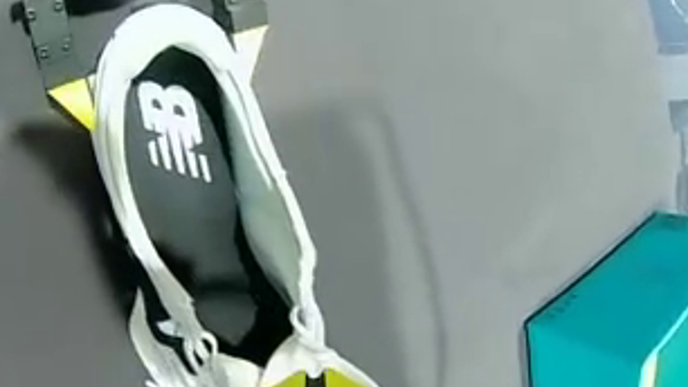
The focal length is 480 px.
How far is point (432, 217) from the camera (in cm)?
36.7
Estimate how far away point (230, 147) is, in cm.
25.0
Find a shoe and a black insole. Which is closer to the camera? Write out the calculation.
Shoe: pixel (228, 325), depth ≈ 27.4 cm
Black insole: pixel (178, 145), depth ≈ 24.7 cm
Compare the depths: 24.7 < 27.4
Closer: black insole
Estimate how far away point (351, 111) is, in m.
0.329
